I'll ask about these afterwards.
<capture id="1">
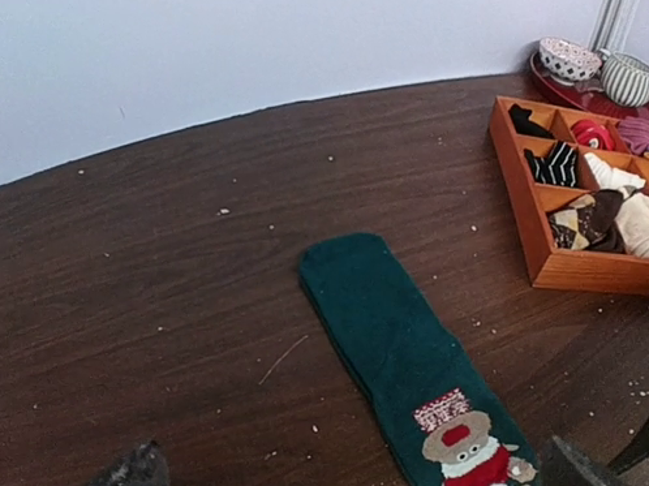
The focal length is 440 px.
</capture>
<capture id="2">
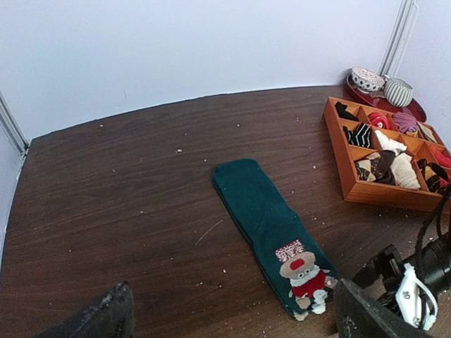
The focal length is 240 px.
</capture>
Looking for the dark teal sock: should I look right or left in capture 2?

Right.

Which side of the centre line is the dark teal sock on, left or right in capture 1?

Right.

